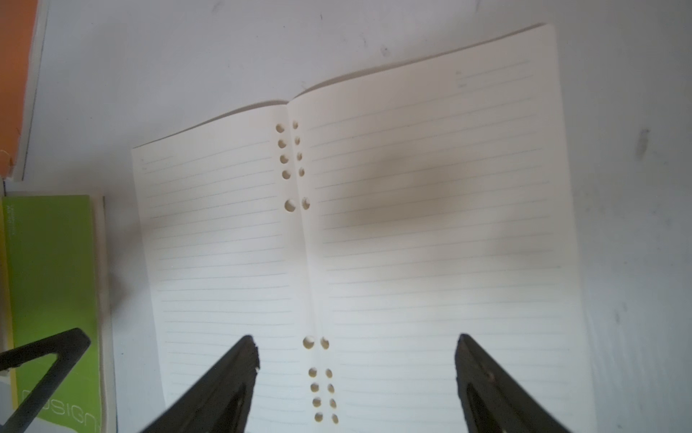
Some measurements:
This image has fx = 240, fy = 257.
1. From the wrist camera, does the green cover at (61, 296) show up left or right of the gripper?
For the green cover at (61, 296), it's left.
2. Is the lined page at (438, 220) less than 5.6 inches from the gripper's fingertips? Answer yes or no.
Yes
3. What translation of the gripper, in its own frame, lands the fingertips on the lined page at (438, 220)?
In the end effector's own frame, reaching the lined page at (438, 220) takes a move of 5.3 centimetres to the right, 2.1 centimetres up and 6.5 centimetres forward.
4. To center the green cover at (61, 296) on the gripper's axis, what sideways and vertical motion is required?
Shift 27.4 centimetres to the left and 8.0 centimetres down.
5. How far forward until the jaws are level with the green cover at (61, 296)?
10.9 centimetres from the fingertips.
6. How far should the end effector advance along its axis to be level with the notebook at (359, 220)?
The notebook at (359, 220): 7.4 centimetres.
